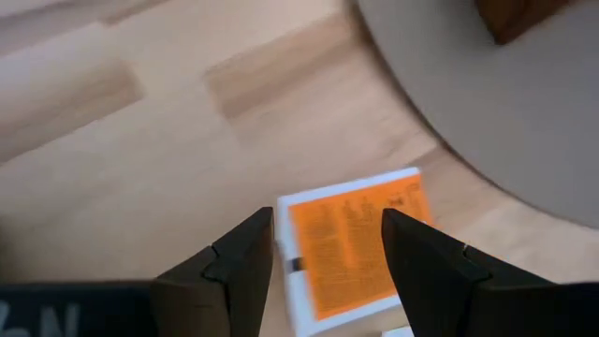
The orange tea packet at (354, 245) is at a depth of 15.2 centimeters.
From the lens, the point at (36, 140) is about 13.7 centimeters away.
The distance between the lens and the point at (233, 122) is 15.2 centimeters.
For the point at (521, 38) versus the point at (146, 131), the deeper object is the point at (521, 38).
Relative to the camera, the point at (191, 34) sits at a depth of 15.4 centimeters.
